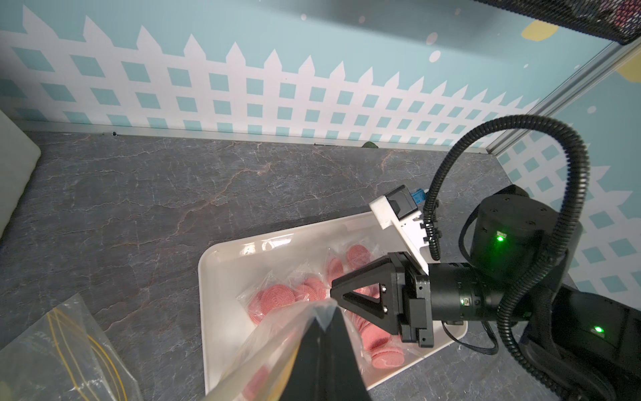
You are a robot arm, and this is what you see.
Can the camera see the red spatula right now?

no

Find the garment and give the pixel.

garment not found

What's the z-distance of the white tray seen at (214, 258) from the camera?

~0.323 m

